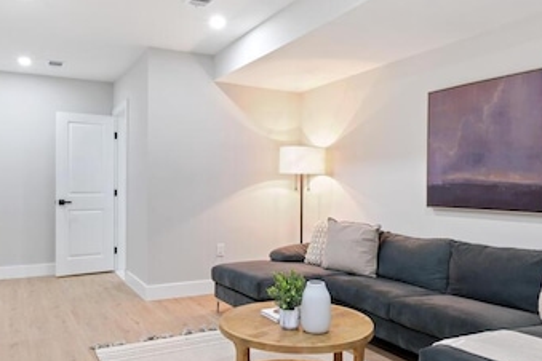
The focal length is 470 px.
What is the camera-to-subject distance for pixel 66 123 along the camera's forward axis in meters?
5.79

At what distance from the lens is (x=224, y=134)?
5096 mm

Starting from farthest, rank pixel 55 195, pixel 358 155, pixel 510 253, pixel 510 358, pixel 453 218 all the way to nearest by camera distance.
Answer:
pixel 55 195, pixel 358 155, pixel 453 218, pixel 510 253, pixel 510 358

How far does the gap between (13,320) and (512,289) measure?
12.6 ft

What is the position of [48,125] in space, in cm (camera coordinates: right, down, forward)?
(-282, -70, 589)

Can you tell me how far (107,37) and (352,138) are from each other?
2536 millimetres

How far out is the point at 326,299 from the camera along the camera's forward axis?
7.89 ft

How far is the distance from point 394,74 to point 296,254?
185 cm

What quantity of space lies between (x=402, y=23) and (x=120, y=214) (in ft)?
13.6

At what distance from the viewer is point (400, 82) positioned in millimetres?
4208

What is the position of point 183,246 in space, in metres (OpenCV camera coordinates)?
(-0.91, 0.68, 4.82)

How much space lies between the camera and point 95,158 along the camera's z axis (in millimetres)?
5970

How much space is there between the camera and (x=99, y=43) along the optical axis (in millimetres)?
4578

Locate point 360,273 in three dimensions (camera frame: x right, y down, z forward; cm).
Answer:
(71, 75, 379)

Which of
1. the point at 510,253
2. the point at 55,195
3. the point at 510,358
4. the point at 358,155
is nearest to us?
the point at 510,358

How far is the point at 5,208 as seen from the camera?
18.4 feet

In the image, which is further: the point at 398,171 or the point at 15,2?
the point at 398,171

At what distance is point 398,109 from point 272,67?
121cm

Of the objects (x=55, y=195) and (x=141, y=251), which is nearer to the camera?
(x=141, y=251)

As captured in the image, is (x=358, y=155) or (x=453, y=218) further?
(x=358, y=155)

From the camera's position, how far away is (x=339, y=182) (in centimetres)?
490

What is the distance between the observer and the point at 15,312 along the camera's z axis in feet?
13.7

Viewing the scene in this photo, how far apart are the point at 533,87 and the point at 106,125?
483 centimetres
